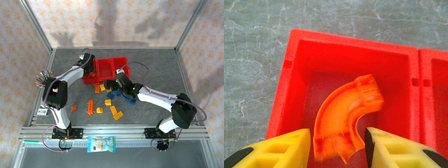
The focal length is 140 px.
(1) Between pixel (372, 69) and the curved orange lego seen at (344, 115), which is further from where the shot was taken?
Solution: pixel (372, 69)
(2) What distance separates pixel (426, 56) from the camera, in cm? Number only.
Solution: 12.6
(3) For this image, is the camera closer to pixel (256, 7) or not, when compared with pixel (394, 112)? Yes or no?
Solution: No
